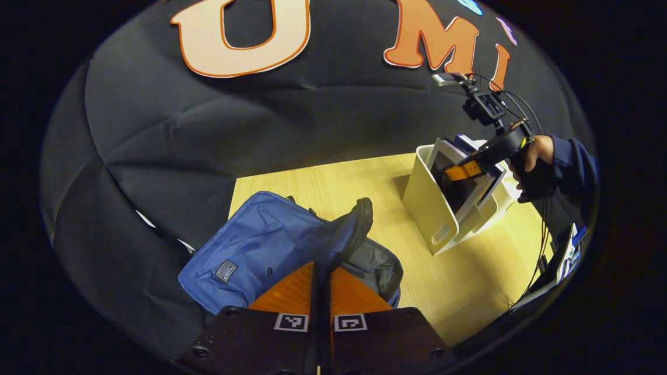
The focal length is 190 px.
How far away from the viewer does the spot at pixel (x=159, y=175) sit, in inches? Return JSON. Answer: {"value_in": 14.8}
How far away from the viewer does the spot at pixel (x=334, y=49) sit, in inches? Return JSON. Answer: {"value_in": 11.5}
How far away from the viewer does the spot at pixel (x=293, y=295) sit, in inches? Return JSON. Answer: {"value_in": 3.4}
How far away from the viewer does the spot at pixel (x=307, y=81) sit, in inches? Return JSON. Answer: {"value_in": 13.9}
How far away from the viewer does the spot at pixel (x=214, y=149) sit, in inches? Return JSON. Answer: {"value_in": 17.1}
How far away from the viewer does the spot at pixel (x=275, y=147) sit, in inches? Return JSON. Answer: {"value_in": 20.3}
